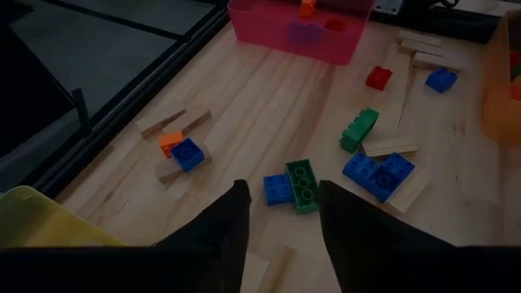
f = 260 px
1. In the camera image, with column numbers increasing rightward, does the wooden block seen at (149, 124) have a smaller or larger column number than the gripper?
a: larger b: smaller
b
2. Would the green brick seen at (299, 170) have to shift right in the image to move horizontally toward the wooden block seen at (149, 124)?
a: yes b: no
b
